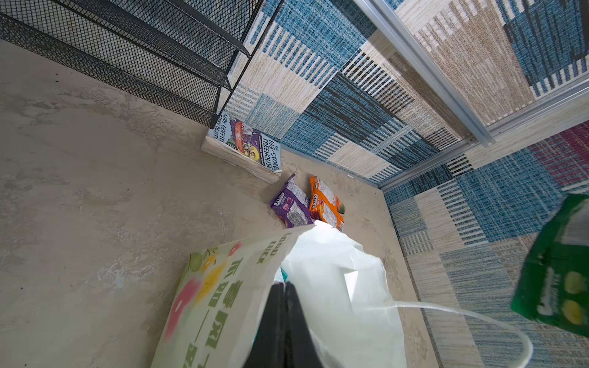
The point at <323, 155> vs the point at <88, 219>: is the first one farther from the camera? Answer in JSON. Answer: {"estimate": true}
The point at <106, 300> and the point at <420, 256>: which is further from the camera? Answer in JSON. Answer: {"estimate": "point at <420, 256>"}
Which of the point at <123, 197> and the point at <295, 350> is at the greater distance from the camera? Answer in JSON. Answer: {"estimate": "point at <123, 197>"}
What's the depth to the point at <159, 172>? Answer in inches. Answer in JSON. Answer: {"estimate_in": 15.6}
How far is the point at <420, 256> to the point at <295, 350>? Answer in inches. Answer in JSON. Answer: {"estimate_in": 35.7}
